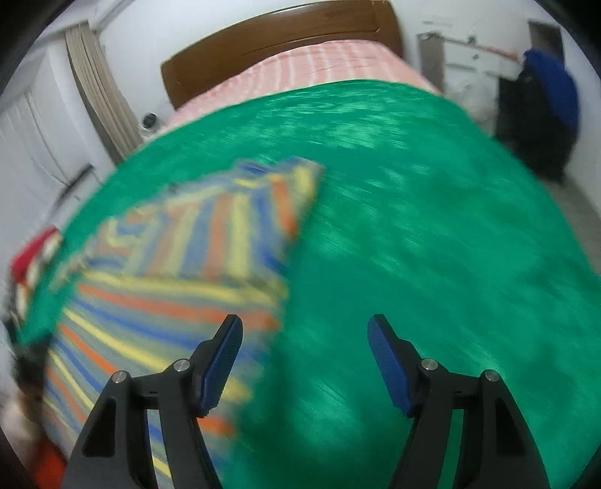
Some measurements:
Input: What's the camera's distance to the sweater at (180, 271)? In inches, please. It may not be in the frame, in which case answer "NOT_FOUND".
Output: 8.2
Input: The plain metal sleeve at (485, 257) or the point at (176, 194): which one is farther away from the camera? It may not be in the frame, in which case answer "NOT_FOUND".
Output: NOT_FOUND
